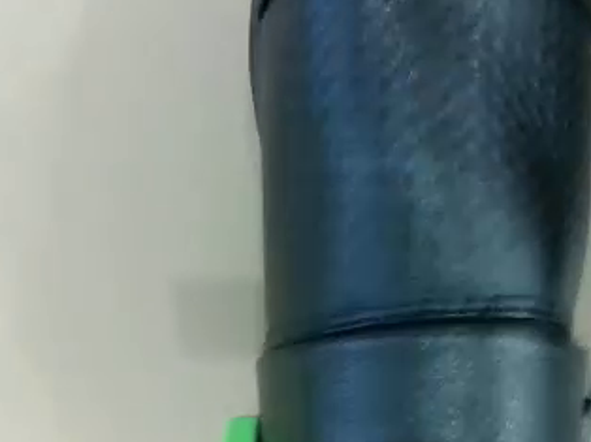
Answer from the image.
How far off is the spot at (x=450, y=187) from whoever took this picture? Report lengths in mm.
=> 111 mm, roughly.
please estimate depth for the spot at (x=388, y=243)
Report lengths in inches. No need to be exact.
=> 4 in.
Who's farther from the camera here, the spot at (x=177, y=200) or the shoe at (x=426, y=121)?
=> My answer is the spot at (x=177, y=200).
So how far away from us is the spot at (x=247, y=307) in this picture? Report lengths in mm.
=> Somewhere near 220 mm.
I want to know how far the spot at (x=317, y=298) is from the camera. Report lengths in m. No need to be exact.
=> It's about 0.11 m away.
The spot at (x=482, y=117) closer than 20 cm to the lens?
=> Yep
